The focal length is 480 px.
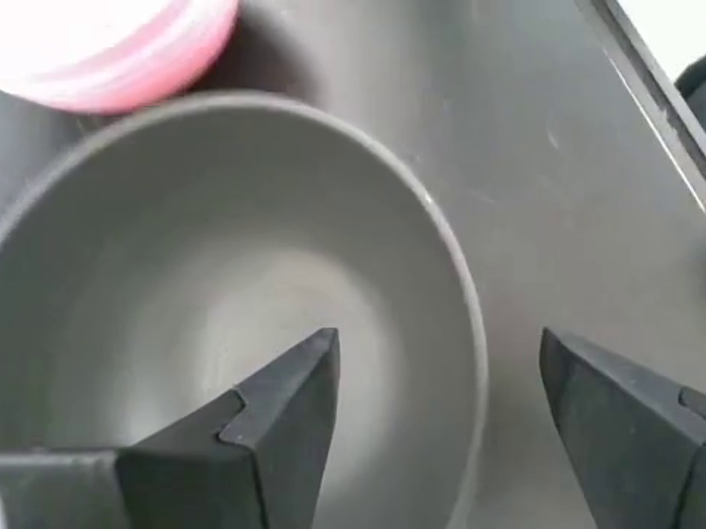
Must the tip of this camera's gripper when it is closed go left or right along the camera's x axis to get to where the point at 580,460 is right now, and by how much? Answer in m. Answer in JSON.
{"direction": "right", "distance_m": 0.022}

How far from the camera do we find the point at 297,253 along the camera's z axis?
0.740 ft

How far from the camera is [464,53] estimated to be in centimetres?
24.2

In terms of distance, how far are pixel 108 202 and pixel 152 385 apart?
8.1cm

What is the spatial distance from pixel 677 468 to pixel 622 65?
22.5 centimetres

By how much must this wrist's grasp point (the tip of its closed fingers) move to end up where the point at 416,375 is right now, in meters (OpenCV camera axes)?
(0.006, 0.026, 0.088)

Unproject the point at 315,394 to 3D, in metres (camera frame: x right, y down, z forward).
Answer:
(-0.006, 0.023, 0.084)

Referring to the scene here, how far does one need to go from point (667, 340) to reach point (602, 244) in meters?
0.05

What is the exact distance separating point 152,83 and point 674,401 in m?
0.23

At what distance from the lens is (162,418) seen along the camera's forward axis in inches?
8.38

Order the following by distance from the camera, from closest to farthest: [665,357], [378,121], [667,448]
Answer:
1. [667,448]
2. [665,357]
3. [378,121]

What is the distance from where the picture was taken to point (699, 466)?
0.05 meters

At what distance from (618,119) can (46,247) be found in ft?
0.82

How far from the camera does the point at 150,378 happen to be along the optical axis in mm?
216

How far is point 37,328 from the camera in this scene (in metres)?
0.19

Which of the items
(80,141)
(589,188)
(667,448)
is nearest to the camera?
(667,448)

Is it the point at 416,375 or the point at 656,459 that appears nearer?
the point at 656,459

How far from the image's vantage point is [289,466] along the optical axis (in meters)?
0.07

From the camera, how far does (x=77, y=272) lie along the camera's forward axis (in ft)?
0.65

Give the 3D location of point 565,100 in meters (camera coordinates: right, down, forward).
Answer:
(0.104, -0.080, 0.224)

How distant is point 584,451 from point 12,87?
245 millimetres

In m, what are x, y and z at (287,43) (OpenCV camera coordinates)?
(-0.035, -0.122, 0.266)

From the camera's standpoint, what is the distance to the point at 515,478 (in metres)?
0.18

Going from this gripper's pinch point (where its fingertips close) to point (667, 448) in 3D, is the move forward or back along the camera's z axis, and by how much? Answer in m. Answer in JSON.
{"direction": "back", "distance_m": 0.048}

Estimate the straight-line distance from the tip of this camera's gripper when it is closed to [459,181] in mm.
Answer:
134

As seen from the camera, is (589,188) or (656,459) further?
(589,188)

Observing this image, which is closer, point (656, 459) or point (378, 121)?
point (656, 459)
